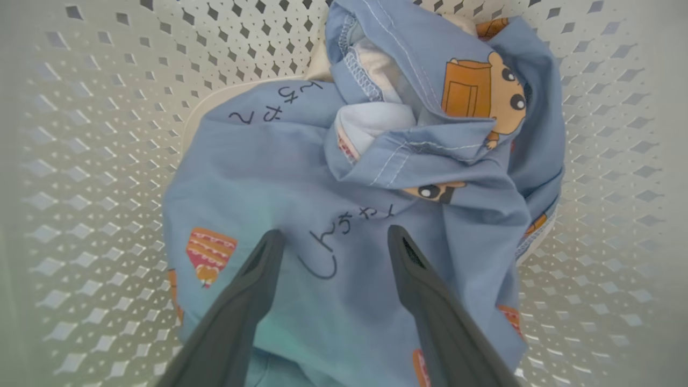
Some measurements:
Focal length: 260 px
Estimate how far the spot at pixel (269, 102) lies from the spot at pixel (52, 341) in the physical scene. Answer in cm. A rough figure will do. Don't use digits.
thirteen centimetres
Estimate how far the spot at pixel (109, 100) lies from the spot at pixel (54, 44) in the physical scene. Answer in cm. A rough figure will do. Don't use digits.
three centimetres
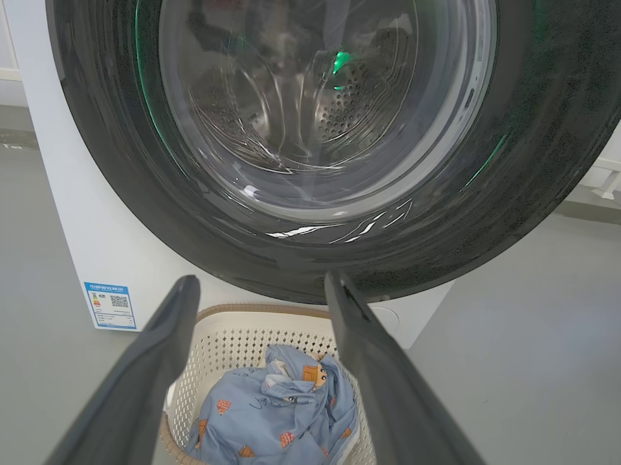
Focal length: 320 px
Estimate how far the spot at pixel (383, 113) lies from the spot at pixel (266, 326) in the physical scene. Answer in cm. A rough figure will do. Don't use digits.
thirty-five centimetres
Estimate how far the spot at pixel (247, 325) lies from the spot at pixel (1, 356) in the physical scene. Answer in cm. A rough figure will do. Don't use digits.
forty centimetres
